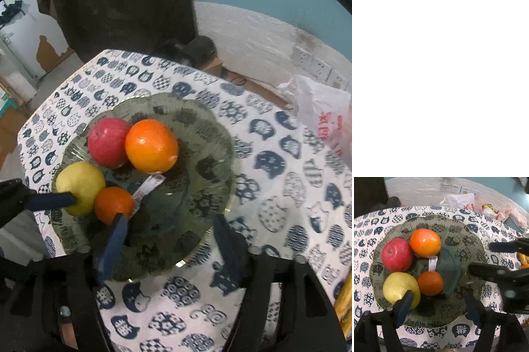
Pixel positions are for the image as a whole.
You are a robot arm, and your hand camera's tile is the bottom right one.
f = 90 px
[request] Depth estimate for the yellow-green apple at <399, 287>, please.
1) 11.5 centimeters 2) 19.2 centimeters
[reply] 1
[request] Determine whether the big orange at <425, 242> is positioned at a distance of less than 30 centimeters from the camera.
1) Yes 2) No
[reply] 1
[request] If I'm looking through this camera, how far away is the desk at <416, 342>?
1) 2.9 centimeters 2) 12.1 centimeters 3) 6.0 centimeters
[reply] 2
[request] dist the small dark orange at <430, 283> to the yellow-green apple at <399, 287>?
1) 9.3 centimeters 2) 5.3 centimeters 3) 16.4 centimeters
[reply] 2
